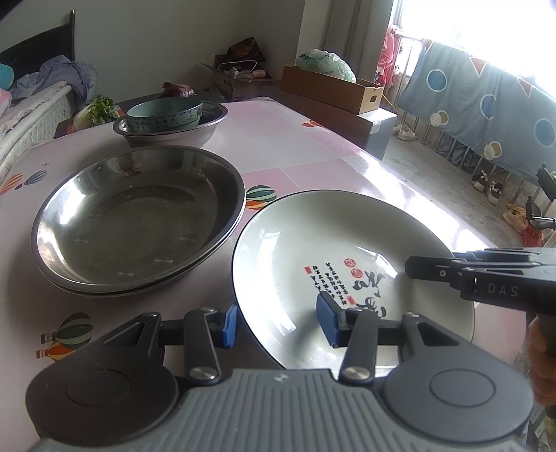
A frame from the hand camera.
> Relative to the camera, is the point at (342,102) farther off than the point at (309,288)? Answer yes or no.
Yes.
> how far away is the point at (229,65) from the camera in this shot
1.46 metres.
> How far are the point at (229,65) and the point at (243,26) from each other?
0.40 metres.
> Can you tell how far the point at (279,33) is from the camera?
1.30 metres.
